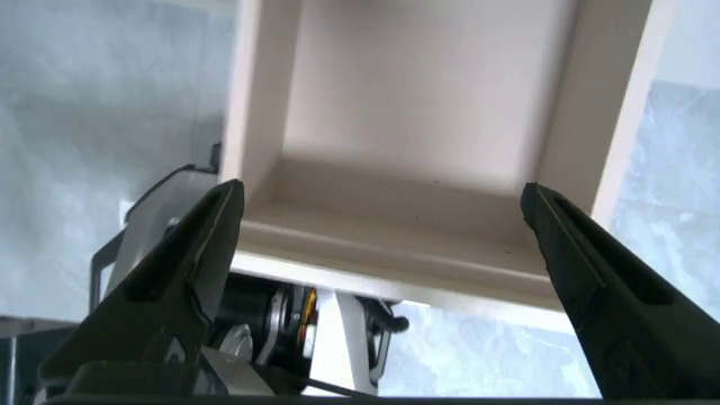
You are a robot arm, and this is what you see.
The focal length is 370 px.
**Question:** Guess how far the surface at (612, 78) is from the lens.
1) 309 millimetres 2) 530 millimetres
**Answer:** 1) 309 millimetres

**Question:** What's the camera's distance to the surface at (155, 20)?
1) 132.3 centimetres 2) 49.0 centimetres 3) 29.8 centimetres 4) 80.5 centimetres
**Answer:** 4) 80.5 centimetres

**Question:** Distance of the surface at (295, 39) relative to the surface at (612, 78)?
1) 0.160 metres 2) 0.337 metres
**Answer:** 2) 0.337 metres

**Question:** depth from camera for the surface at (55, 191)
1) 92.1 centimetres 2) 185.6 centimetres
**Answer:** 1) 92.1 centimetres

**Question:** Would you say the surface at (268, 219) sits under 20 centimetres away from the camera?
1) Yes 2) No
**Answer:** 2) No

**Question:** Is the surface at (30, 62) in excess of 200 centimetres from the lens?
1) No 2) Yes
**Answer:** 1) No

